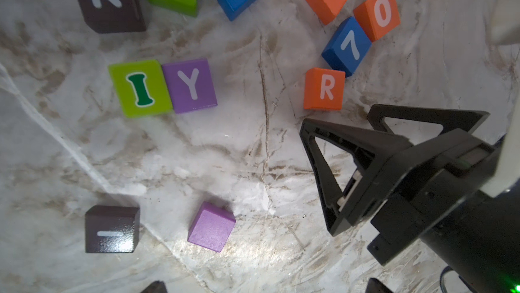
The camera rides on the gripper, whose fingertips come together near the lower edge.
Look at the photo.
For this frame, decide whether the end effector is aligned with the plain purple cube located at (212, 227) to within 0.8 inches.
no
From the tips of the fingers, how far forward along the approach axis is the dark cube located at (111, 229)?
2 inches
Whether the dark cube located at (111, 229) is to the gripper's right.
no
